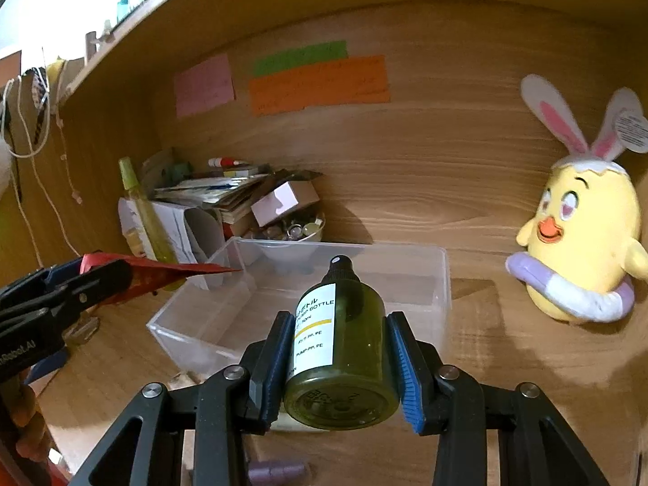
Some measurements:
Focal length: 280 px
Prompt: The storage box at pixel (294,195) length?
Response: Probably 9.2 cm.

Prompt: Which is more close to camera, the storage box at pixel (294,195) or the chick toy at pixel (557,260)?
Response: That would be the chick toy.

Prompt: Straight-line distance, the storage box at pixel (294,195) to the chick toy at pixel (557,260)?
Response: Around 31.3 cm.

